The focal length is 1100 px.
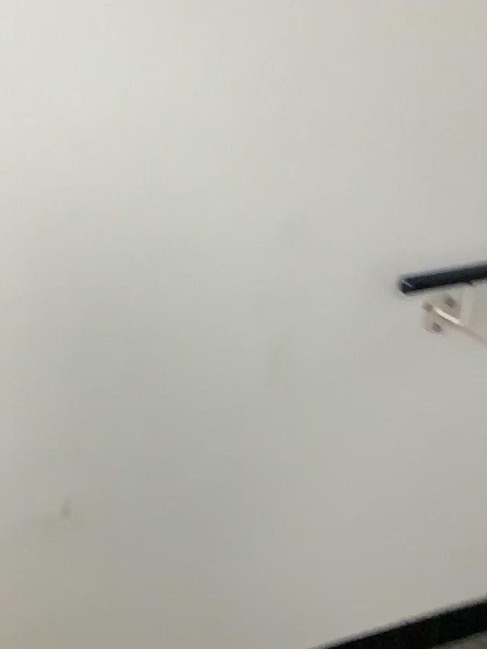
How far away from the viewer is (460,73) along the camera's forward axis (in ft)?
6.56

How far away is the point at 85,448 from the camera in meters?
1.86

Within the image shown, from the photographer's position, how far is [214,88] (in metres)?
1.77

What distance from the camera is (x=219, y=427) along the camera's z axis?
1979 mm

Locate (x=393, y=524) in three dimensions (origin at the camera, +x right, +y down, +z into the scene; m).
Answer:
(0.31, 0.42, 2.27)

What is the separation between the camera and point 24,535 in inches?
72.8

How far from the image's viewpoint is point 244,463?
2033 millimetres

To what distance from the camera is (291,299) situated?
1970 millimetres

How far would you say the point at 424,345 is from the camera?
7.08ft

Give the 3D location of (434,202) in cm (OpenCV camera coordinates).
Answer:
(35, -23, 206)

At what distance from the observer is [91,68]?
1.66m

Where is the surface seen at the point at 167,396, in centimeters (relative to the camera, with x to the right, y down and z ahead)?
(-13, 13, 190)
